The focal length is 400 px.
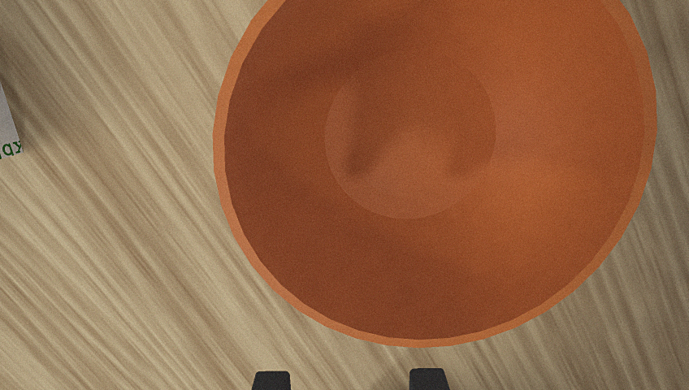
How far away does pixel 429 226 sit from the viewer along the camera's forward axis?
0.15 meters

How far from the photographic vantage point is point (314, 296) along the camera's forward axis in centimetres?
12.2

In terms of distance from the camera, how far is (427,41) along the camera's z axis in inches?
5.00

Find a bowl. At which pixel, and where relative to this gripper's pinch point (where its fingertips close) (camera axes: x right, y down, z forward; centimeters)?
(433, 158), offset (3.1, -5.6, 5.2)

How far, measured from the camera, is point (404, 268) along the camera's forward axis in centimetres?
14.1

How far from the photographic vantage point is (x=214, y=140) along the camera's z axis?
0.10 metres

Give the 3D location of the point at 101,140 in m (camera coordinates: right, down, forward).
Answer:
(-0.091, -0.020, 0.148)

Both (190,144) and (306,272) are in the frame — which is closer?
(306,272)

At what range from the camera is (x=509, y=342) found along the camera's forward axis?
172mm

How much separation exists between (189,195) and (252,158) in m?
0.05

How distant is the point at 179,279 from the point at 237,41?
0.10m

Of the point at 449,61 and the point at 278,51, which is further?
the point at 449,61

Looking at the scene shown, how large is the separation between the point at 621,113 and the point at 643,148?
0.01 metres

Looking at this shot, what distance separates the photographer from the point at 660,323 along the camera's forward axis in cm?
16.7

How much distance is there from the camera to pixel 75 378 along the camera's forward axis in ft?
0.61

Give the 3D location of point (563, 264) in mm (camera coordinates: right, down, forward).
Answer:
(64, 20, 117)
